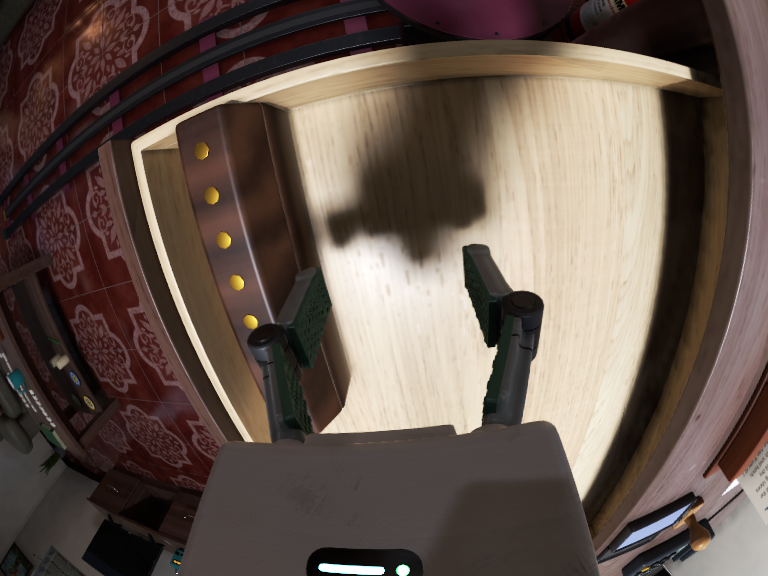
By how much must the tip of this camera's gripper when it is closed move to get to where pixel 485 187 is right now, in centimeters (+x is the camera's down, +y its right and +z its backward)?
(-6.6, 6.4, -4.3)

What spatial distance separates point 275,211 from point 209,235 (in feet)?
0.130

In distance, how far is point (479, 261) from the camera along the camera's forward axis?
0.137 m

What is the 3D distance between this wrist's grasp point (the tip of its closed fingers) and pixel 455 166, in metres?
0.098

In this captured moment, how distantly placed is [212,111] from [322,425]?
20.9 centimetres

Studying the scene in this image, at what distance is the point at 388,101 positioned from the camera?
18.3cm

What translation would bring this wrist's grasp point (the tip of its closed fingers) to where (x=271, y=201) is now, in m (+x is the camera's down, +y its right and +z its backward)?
(-0.047, -0.067, -0.007)

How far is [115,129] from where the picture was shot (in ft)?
2.481

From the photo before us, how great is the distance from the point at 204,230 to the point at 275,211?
4.2cm

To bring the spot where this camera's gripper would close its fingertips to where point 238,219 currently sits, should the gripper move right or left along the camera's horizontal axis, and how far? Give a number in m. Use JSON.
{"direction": "left", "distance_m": 0.080}

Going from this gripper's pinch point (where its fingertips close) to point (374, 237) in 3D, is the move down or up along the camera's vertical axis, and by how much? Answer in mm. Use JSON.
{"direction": "up", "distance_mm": 34}

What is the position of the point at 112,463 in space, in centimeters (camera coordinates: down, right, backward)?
(151.0, -233.7, -173.9)

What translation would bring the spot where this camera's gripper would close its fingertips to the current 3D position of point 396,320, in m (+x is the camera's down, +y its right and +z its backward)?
(0.026, 0.005, -0.086)

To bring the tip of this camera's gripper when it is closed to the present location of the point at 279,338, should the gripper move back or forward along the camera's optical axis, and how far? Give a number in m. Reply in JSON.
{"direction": "back", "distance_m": 0.041}

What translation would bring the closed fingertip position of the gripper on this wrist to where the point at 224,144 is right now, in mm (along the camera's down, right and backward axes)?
(-71, -86, 22)

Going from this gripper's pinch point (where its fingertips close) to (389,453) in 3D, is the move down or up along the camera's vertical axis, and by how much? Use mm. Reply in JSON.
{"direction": "down", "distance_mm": 33}

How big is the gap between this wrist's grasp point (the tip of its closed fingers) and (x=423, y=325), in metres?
0.095

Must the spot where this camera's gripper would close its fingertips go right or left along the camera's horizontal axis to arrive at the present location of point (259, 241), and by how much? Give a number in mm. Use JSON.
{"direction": "left", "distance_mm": 71}

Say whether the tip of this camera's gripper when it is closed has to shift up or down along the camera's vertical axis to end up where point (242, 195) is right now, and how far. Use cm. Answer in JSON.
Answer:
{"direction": "up", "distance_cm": 4.6}

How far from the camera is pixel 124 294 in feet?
3.378
